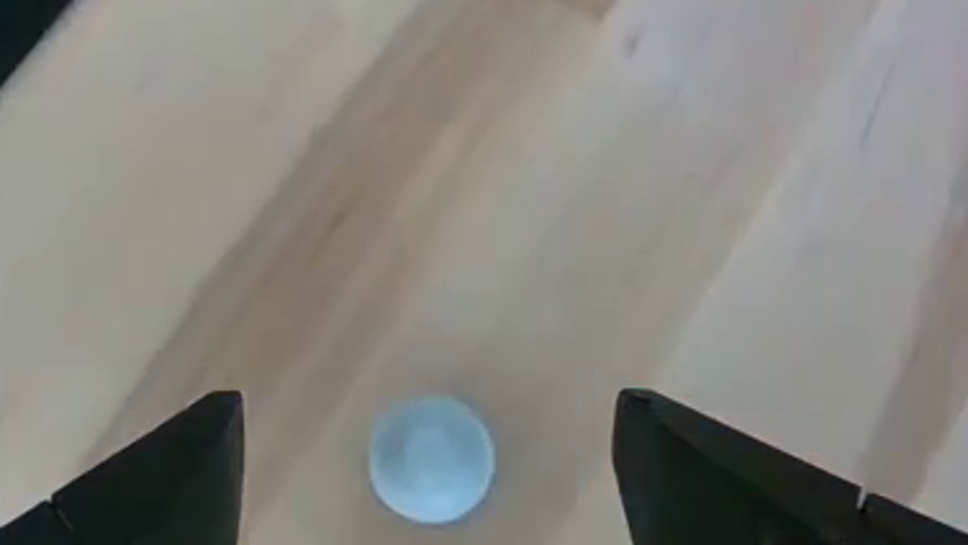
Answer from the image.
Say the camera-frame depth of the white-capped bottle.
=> 4 inches
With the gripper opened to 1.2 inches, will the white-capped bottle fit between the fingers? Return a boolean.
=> True
